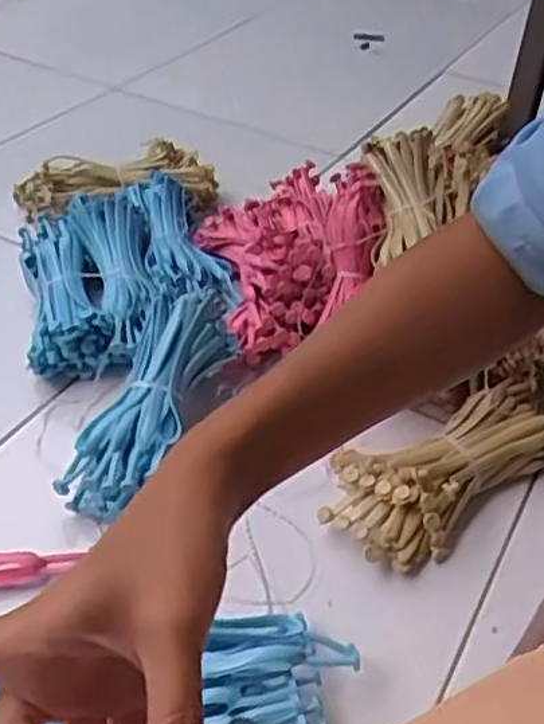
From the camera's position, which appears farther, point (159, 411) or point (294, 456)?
point (159, 411)

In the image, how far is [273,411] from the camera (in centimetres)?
31.5

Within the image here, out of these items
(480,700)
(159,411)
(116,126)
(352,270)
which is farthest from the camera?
(116,126)

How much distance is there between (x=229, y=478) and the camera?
0.298 metres

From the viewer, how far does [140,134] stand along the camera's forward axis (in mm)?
1308

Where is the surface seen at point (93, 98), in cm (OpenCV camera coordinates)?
(-25.2, -37.2, 113.5)

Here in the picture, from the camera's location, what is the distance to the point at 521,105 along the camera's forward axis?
91.8cm

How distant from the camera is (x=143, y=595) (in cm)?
26.1

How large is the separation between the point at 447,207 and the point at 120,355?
31.5 centimetres

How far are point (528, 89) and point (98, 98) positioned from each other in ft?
1.956

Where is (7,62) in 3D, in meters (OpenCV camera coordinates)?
(-0.441, -0.500, 1.343)

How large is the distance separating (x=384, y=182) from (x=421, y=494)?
27.7 centimetres

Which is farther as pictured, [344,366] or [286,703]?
[286,703]

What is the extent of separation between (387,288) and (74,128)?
2.922 ft

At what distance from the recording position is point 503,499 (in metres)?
0.657

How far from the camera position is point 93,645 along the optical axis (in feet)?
0.845

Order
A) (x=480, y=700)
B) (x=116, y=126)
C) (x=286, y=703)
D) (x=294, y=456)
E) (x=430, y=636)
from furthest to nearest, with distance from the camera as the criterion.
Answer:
1. (x=116, y=126)
2. (x=430, y=636)
3. (x=286, y=703)
4. (x=294, y=456)
5. (x=480, y=700)

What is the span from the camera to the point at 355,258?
71.1cm

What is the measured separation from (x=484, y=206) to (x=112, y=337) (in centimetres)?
44.2

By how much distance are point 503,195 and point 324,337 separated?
10.2 cm

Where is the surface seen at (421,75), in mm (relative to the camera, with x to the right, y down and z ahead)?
(421, -808, 2224)

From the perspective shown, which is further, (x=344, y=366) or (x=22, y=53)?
(x=22, y=53)

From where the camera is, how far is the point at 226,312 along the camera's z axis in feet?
2.645
